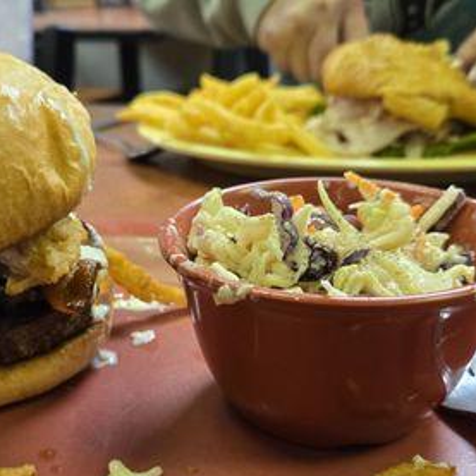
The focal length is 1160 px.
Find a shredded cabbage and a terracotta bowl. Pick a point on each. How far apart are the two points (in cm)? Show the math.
Shredded cabbage: at (329, 229), depth ~ 36.1 cm
Terracotta bowl: at (342, 335), depth ~ 32.9 cm
Difference across the image ~ 3.2 cm
Depth difference = 36.1 - 32.9 = 3.2 cm
Straight-line distance = sqrt(difference across the image**2 + depth difference**2) = sqrt(3.2**2 + 3.2**2) = 4.5 cm
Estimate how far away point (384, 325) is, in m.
0.325
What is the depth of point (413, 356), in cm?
33.3
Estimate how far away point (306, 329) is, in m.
0.331
